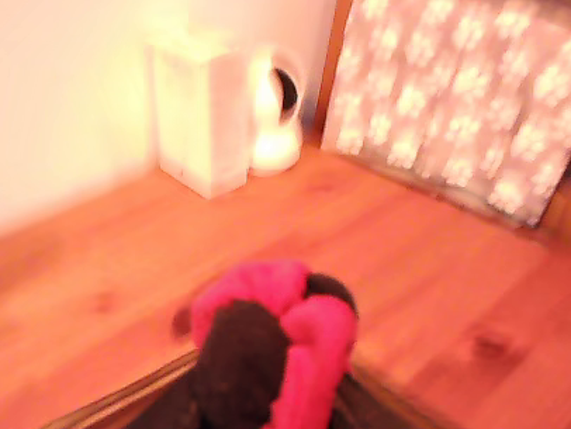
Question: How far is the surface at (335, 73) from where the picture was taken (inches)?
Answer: roughly 29.2 in

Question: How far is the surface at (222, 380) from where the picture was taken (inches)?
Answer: roughly 3.9 in

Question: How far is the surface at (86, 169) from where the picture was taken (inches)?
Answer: roughly 25.1 in

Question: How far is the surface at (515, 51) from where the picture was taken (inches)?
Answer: roughly 24.5 in

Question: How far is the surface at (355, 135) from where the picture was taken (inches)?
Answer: roughly 29.4 in

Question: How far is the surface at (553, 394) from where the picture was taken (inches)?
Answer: roughly 18.2 in

